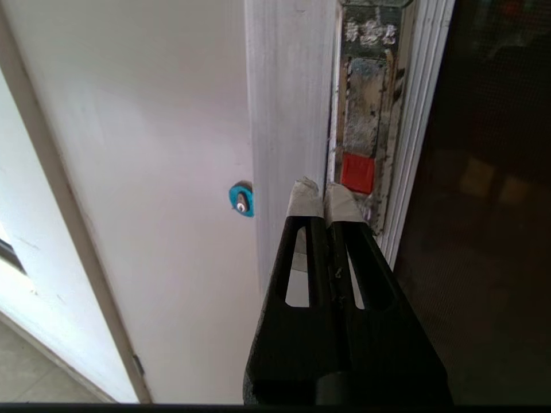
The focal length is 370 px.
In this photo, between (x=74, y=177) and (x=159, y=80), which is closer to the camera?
(x=159, y=80)

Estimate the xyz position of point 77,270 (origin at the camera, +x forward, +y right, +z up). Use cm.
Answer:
(92.1, -48.1, -15.6)

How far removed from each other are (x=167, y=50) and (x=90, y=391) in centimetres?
149.5

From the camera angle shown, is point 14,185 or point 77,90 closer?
point 77,90

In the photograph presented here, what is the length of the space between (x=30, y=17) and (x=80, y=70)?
10.7cm

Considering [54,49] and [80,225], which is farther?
[80,225]

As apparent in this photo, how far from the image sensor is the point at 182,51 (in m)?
0.444

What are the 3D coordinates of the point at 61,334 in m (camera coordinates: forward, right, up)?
(1.335, -0.753, -0.452)

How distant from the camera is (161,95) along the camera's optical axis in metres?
0.501

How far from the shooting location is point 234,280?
2.056 feet

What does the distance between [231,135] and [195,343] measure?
55.4 cm

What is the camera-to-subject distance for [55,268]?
1005 millimetres

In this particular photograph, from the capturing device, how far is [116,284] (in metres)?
0.919

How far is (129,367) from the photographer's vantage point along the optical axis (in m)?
1.136

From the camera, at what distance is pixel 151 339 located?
974 mm

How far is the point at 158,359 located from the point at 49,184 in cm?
54.4

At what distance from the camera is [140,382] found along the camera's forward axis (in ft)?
3.906

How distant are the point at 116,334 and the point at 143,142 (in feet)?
2.290

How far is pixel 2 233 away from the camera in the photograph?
54.32 inches

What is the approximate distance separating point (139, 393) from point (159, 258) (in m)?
0.732

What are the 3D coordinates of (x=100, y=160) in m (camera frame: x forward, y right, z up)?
(0.669, -0.309, 0.080)
